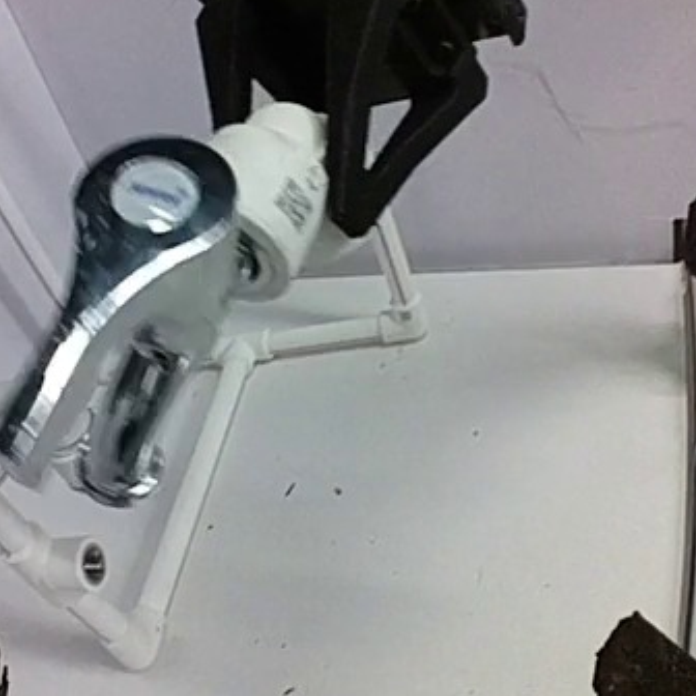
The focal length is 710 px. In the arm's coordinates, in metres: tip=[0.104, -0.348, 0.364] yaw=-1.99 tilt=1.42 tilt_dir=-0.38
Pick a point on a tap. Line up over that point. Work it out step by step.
Tap: pixel (160, 255)
Going straight down, the gripper lands: below the picture
Gap right in the picture ≈ -0.010 m
Gap up in the picture ≈ 0.049 m
Picture right, in the arm's axes = (cos(yaw), sin(yaw)) = (cos(-1.99), sin(-1.99)) = (-0.407, -0.913)
Picture up, in the arm's axes = (-sin(yaw), cos(yaw)) = (0.913, -0.407)
Move = gap right × picture right + gap up × picture up = -0.010 × (-0.407, -0.913) + 0.049 × (0.913, -0.407) = (0.049, -0.011) m
Goal = tip + move = (0.104, -0.348) + (0.049, -0.011) = (0.153, -0.359) m
Length of the move = √(0.049² + (-0.011)²) = 0.050 m
Lined up already (within 0.02 m)? 0.050 ≥ 0.02, so no
